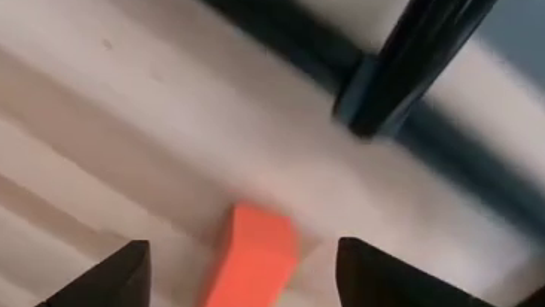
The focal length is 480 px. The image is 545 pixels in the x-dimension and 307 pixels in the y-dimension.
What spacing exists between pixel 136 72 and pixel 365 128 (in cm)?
9.5

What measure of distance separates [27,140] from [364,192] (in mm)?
156

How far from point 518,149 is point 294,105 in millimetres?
97

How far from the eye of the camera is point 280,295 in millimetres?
251

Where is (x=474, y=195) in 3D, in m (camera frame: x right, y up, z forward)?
(0.082, -0.018, 0.212)

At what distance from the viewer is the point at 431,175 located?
223 millimetres

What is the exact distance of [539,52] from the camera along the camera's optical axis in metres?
0.219

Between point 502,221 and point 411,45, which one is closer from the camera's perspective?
point 411,45

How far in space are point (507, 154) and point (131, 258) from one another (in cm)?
18.0

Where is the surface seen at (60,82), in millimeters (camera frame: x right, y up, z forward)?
(-91, 31, 198)

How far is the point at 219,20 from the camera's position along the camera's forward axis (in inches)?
7.46

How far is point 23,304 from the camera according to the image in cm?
25.1

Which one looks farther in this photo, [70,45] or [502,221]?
[502,221]

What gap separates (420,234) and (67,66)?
177mm

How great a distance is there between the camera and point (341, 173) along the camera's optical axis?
0.221m

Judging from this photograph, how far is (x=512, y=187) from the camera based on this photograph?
0.208m

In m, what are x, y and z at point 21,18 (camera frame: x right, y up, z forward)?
(-0.102, 0.055, 0.185)

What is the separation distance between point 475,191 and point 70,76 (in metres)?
0.175

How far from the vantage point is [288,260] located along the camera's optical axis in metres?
0.205

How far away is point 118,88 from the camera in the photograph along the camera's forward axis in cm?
20.0
